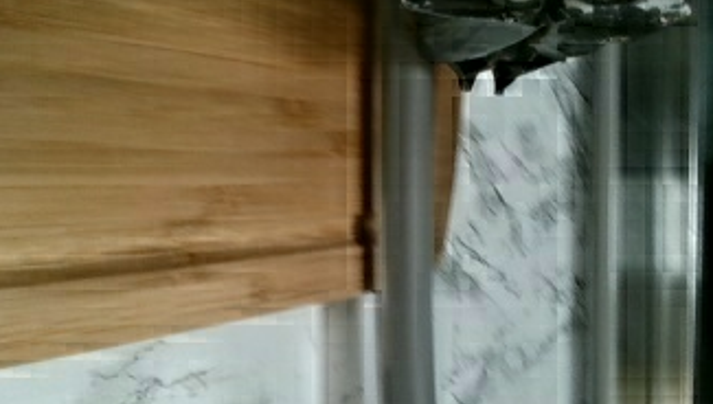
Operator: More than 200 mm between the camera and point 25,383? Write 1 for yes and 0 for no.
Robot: 0
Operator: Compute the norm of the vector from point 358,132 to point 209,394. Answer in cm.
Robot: About 8.2 cm.
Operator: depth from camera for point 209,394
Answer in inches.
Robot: Around 7.2 in.
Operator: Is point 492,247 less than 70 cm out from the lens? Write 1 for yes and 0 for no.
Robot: 1
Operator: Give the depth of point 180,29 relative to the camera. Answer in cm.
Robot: It's 14.9 cm away.
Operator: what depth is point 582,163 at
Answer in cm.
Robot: 34.3 cm.
